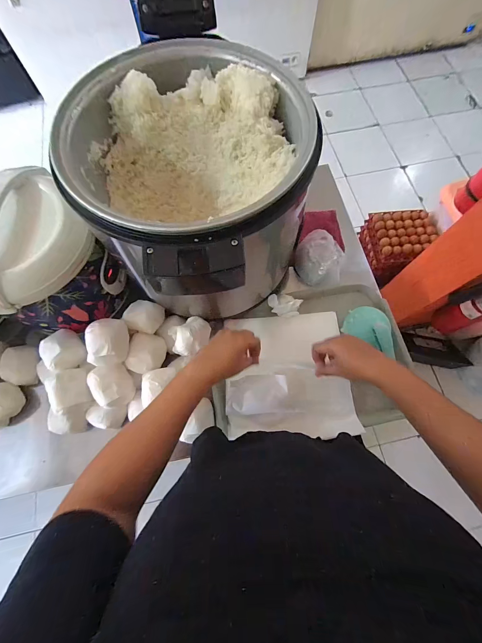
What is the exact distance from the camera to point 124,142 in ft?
1.524

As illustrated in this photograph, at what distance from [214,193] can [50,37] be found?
2164mm

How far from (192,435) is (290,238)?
407mm

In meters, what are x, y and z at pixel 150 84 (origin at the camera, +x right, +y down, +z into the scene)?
(-0.135, -0.353, 0.408)

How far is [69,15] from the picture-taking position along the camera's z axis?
62.60 inches

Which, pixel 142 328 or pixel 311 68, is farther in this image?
pixel 311 68

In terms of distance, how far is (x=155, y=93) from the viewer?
0.415 m

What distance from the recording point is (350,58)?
81.51 inches

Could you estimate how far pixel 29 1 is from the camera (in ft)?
4.955

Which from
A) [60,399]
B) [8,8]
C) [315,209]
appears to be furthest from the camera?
[8,8]

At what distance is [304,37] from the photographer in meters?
1.861

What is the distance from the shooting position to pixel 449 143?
1.891m

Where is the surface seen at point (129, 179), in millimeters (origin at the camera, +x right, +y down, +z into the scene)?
(-204, -261, 500)

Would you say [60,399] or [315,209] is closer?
[60,399]

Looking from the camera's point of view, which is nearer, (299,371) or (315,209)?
(299,371)

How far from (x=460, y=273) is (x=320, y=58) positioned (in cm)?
202.9

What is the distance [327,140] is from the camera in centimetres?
199.8

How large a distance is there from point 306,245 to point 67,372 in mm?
538

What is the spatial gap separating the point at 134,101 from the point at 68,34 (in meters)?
2.082

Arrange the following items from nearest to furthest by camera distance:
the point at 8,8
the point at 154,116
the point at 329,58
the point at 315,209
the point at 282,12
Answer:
the point at 154,116, the point at 315,209, the point at 8,8, the point at 282,12, the point at 329,58

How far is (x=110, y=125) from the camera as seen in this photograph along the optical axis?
452 mm

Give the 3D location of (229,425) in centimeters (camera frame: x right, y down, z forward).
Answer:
(-2.3, 20.4, 53.7)

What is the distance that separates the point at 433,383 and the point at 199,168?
1553 millimetres
